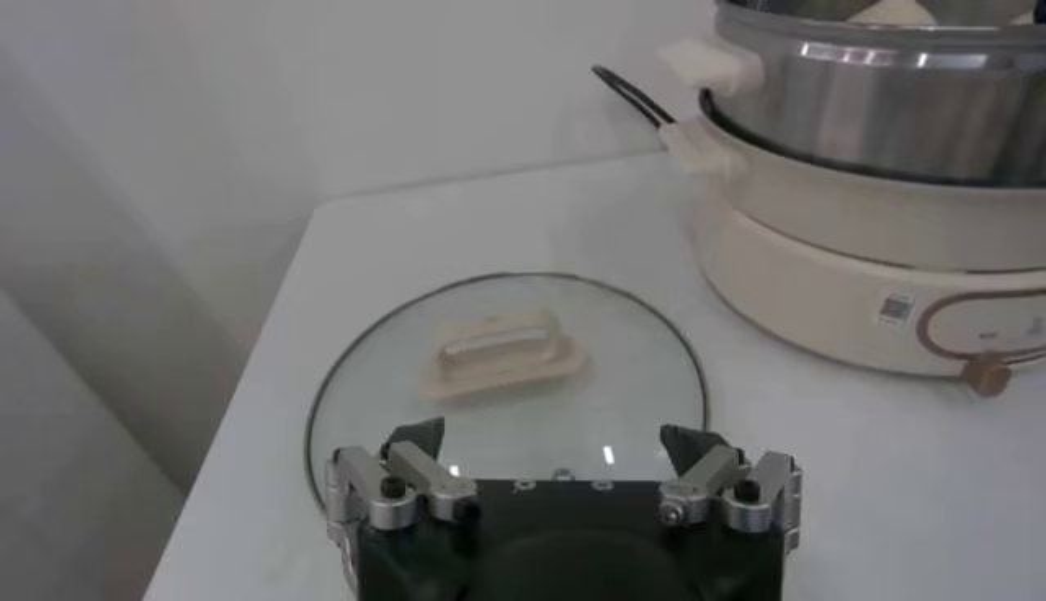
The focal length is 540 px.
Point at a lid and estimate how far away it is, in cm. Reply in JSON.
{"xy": [553, 369], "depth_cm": 35.8}
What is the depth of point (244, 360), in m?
0.774
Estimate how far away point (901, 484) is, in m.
0.301
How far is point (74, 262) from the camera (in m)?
0.656
